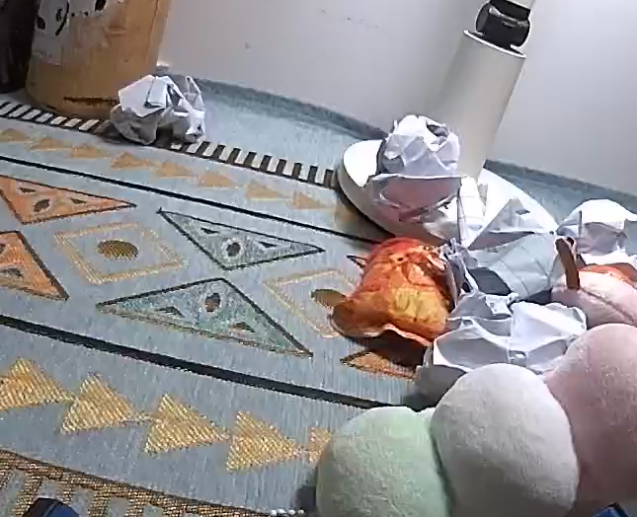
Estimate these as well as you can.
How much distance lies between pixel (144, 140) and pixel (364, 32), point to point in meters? ~0.190 m
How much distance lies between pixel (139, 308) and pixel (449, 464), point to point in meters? ~0.140 m
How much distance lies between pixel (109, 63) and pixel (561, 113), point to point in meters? ~0.350 m
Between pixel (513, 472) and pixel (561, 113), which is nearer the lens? It's pixel (513, 472).
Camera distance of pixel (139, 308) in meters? Around 0.237 m.
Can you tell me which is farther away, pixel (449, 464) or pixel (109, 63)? The more distant is pixel (109, 63).
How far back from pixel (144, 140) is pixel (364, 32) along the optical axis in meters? Just about 0.075 m.
